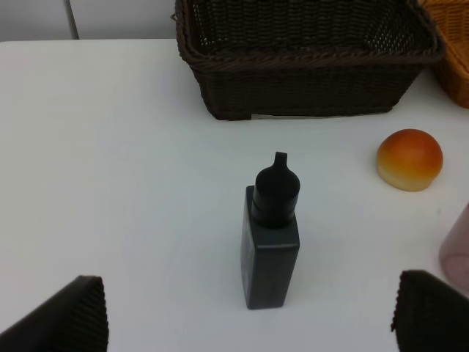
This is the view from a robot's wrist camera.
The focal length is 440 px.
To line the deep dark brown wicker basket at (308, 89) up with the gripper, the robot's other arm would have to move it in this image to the left.
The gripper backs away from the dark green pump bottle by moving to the left.
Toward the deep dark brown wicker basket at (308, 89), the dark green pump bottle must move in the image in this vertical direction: up.
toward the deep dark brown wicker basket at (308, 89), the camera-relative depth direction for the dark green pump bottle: farther
